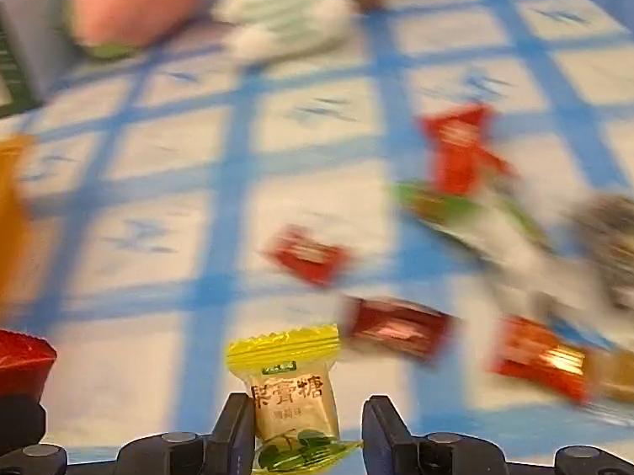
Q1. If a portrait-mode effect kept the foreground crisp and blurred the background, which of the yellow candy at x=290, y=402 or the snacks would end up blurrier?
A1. The snacks.

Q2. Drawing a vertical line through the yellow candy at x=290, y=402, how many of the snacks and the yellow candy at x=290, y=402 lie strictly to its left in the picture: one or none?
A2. None.

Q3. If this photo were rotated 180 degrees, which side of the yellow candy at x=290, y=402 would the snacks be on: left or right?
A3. Left.

